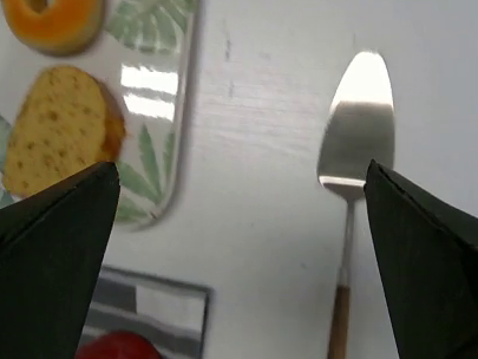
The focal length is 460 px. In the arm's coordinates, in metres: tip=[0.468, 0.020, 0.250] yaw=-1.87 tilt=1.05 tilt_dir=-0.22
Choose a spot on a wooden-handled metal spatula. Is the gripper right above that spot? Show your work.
Wooden-handled metal spatula: pixel (359, 135)
Spot straight below the gripper: (289, 185)
Offset right in the image ~ 0.056 m
Offset up in the image ~ 0.040 m
Image right, in the arm's axes = (cos(yaw), sin(yaw)) = (cos(-1.87), sin(-1.87)) = (-0.295, -0.956)
Image up, in the arm's axes = (-sin(yaw), cos(yaw)) = (0.956, -0.295)
Move = offset right * image right + offset up * image up = 0.056 * (-0.295, -0.956) + 0.040 * (0.956, -0.295) = (0.022, -0.065) m
New position = tip + move = (0.468, 0.020) + (0.022, -0.065) = (0.490, -0.045) m
Length of the move = sqrt(0.022**2 + (-0.065)**2) = 0.069 m
Lined up (within 0.02 m)? 0.069 >= 0.02, so no
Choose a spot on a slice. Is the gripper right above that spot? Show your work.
Slice: pixel (67, 129)
Spot straight below the gripper: (289, 185)
Offset right in the image ~ -0.176 m
Offset up in the image ~ 0.042 m
Image right, in the arm's axes = (cos(yaw), sin(yaw)) = (cos(-1.87), sin(-1.87)) = (-0.295, -0.956)
Image up, in the arm's axes = (-sin(yaw), cos(yaw)) = (0.956, -0.295)
Move = offset right * image right + offset up * image up = -0.176 * (-0.295, -0.956) + 0.042 * (0.956, -0.295) = (0.092, 0.156) m
New position = tip + move = (0.468, 0.020) + (0.092, 0.156) = (0.560, 0.176) m
Length of the move = sqrt(0.092**2 + 0.156**2) = 0.181 m
Lined up (within 0.02 m)? 0.181 >= 0.02, so no
